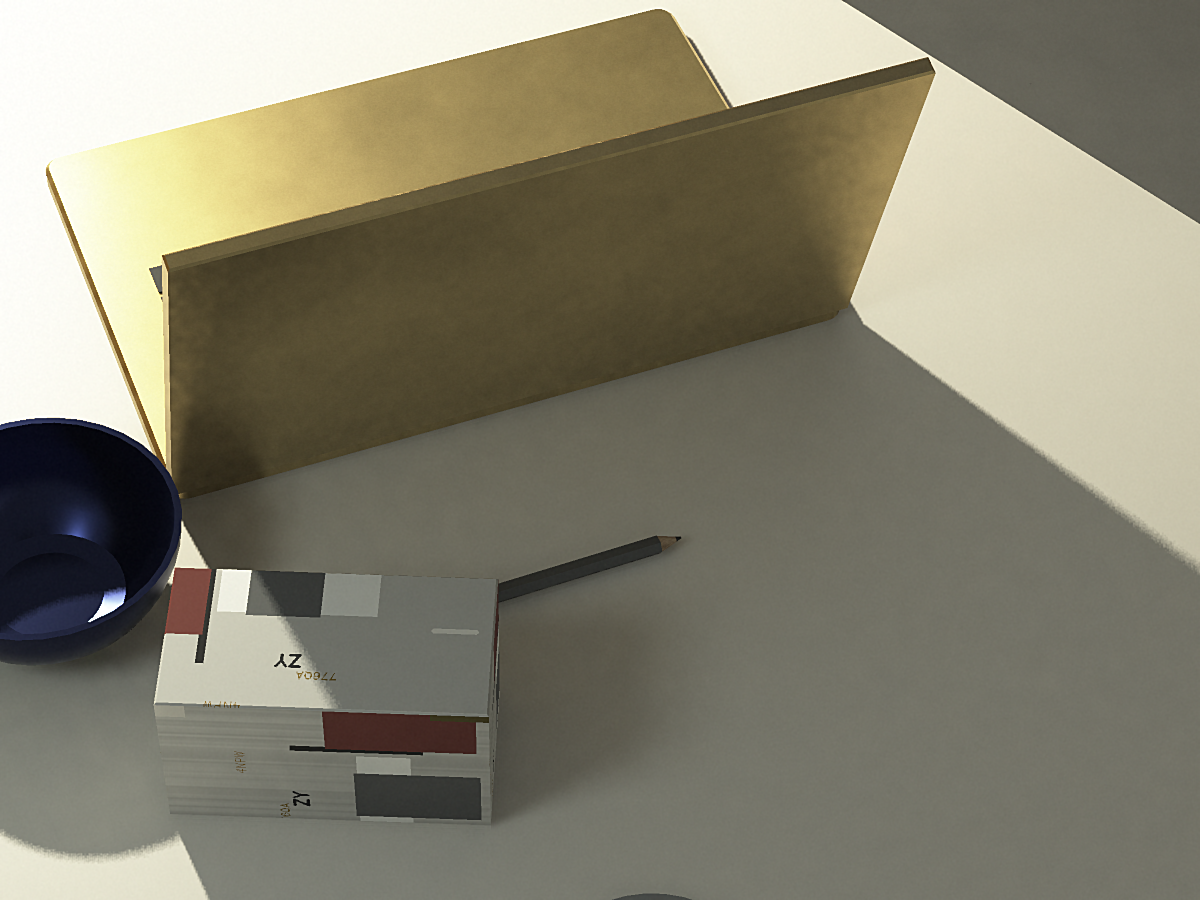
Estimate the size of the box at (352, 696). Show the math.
Physical size ≈ 13.1 cm
Edges: (156, 690), (498, 702)
Size in pixels = √((498 − 156)² + (702 − 690)²) = 342 px
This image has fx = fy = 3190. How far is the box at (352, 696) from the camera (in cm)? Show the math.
Distance from the camera = focal length × physical size / size in pixels = 3190 × 13.1 / 342 = 122.2 cm
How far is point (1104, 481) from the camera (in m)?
1.396
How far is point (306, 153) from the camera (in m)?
1.505
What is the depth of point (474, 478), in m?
1.391
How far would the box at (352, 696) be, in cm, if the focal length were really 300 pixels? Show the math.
Distance from the camera = focal length × physical size / size in pixels = 300 × 13.1 / 342 = 11.5 cm
